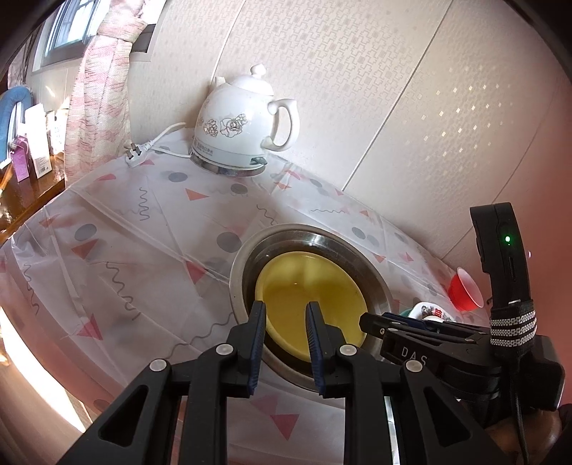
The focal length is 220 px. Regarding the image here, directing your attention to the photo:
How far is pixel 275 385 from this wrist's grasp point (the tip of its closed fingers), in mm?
89

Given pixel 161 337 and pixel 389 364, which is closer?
pixel 389 364

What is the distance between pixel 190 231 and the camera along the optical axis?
24.0 centimetres

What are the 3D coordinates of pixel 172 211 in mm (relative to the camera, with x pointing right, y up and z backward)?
(-142, 49, -249)

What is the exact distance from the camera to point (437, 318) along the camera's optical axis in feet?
0.859

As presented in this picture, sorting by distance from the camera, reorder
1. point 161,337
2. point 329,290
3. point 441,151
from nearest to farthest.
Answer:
point 161,337 → point 329,290 → point 441,151

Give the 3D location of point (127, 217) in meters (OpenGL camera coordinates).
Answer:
(-0.190, 0.040, -0.214)

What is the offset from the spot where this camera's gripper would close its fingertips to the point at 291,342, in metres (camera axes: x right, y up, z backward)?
(0.006, -0.048, -0.054)

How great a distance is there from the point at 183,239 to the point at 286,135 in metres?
0.346

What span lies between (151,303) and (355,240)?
322mm

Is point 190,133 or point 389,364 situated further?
point 190,133

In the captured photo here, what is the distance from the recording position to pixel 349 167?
462 mm

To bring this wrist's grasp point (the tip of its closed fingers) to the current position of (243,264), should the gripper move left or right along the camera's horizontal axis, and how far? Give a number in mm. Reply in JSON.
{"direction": "left", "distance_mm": 33}

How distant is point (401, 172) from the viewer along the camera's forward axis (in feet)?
1.434

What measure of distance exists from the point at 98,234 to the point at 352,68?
1.666 feet

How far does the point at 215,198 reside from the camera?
29.9 cm

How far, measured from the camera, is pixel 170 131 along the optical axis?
1.276ft

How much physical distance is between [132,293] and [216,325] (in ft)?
0.280

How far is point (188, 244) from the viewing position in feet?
0.746

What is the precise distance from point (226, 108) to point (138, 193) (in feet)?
0.593

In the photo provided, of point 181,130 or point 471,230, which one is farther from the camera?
point 471,230

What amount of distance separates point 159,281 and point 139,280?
0.020m

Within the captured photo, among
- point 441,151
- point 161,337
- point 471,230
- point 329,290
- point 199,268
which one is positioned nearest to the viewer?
point 161,337

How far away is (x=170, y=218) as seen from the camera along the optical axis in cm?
24.0

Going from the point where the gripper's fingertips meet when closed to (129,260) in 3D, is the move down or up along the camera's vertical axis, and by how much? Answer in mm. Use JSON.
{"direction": "up", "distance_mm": 24}

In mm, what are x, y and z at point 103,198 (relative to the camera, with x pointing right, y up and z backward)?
(-242, 69, -214)

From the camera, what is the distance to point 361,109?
37.0cm
